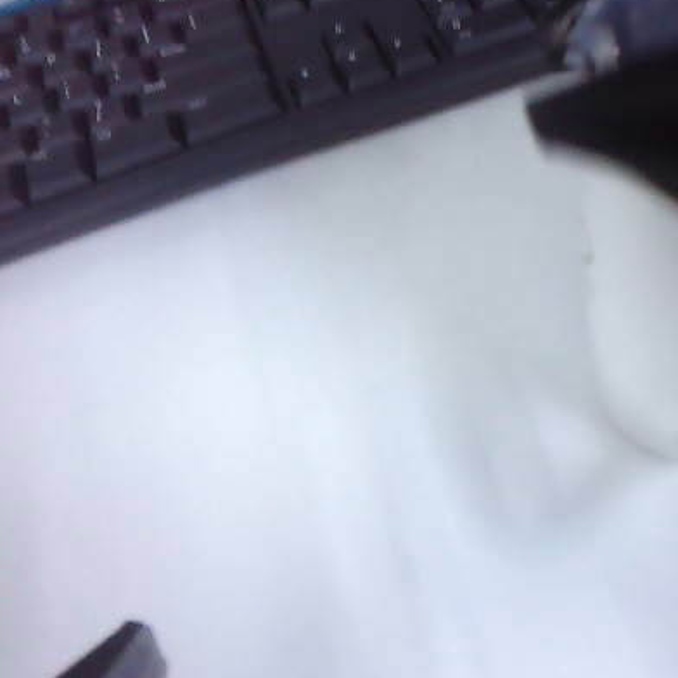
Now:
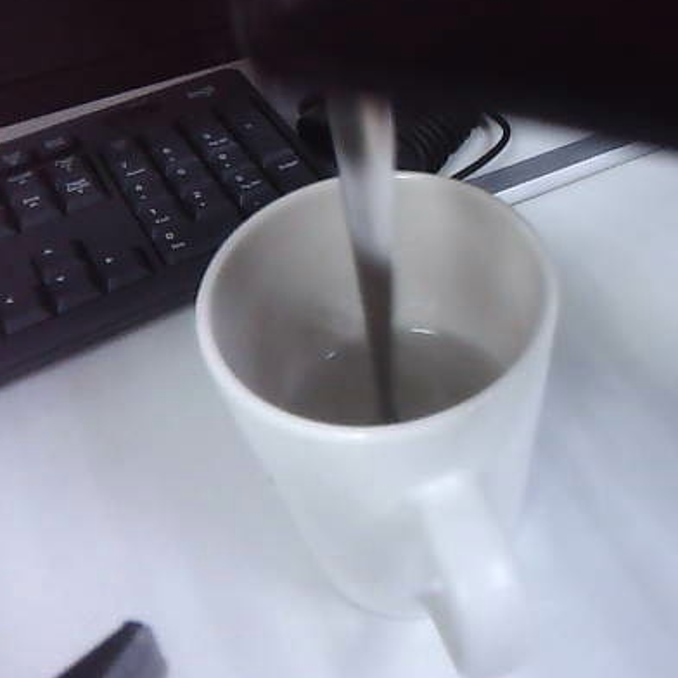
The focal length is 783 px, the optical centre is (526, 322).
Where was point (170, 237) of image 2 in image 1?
[456, 26]
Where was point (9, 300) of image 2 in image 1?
[304, 73]
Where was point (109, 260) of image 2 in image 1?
[398, 44]
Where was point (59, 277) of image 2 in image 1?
[350, 56]
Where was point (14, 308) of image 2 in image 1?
[309, 82]
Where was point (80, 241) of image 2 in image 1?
[368, 22]
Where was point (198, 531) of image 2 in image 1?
[476, 323]
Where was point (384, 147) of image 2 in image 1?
moved
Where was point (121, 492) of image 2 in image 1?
[403, 275]
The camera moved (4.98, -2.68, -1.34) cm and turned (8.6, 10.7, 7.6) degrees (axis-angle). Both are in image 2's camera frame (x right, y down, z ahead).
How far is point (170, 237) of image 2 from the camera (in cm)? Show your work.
Same point in image 1: (456, 26)
Lens distortion: small
Corrected for the turn = (456, 26) rotated by (-8.6, -10.7, -7.6) degrees = (280, 167)
Shift in x = 280 − 170 = 110 px
Pixels from centre = 280 − 526 = -246 px
Depth = (focal length × move right − pixels from centre × move ahead) / shift = (783 × 4.98 − (-246) × (-1.34)) / 110 = (3899.34 − 329.64) / 110 = 3569.7 / 110 = 32.5 cm
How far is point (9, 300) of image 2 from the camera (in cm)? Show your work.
Same point in image 1: (304, 73)
Lens distortion: small
Corrected for the turn = (304, 73) rotated by (-8.6, -10.7, -7.6) degrees = (121, 226)
Shift in x = 121 − 9 = 112 px
Pixels from centre = 121 − 526 = -405 px
Depth = (focal length × move right − pixels from centre × move ahead) / shift = (783 × 4.98 − (-405) × (-1.34)) / 112 = (3899.34 − 542.7) / 112 = 3356.64 / 112 = 30.0 cm
